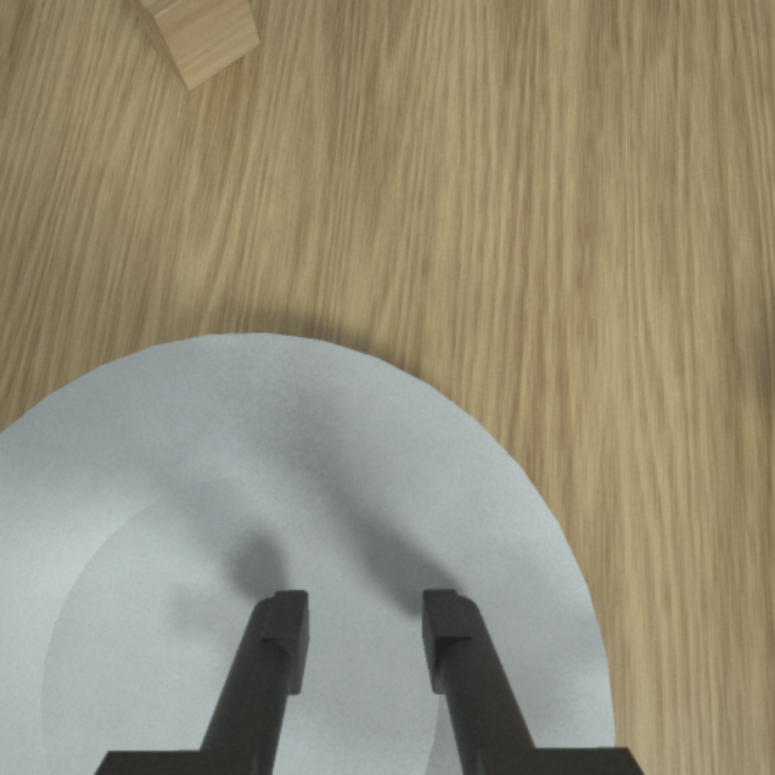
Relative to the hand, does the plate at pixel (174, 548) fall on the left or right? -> Left.
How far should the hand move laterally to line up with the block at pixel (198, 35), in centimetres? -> That's 5.7 centimetres left.
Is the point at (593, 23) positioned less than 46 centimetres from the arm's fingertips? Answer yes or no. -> Yes.
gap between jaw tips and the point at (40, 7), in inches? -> Roughly 10.0 inches.
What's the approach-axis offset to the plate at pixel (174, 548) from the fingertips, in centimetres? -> 1.4 centimetres.
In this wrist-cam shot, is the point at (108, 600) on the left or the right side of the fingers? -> Confirmed: left.
